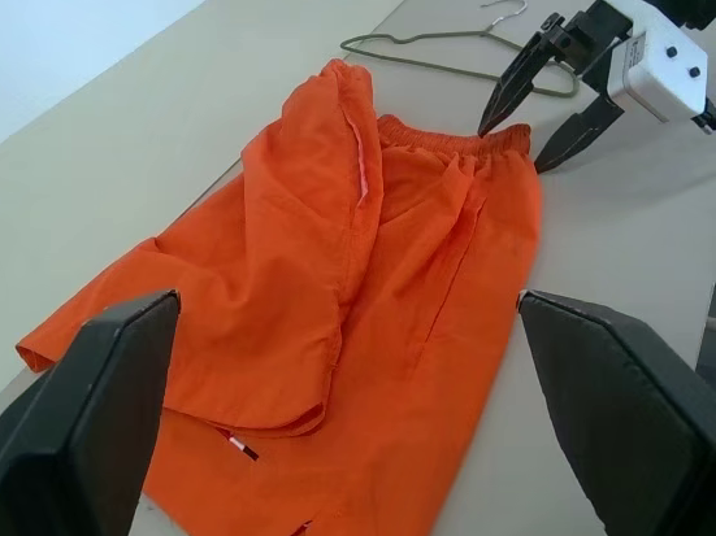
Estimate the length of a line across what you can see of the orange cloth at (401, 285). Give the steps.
True span ≈ 33.5 cm
Endpoints: (161, 505), (532, 166)
Apparent span = sqrt((532 - 161)^2 + (505 - 166)^2) = 503 px
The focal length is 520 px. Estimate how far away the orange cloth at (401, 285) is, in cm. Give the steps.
Distance from the camera = focal length * true span / apparent span = 520 * 33.5 / 503 = 34.6 cm
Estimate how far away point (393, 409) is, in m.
0.27
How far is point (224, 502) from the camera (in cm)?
26.8
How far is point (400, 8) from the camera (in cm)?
67.2
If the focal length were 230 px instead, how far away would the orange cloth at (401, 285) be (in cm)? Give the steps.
Distance from the camera = focal length * true span / apparent span = 230 * 33.5 / 503 = 15.3 cm
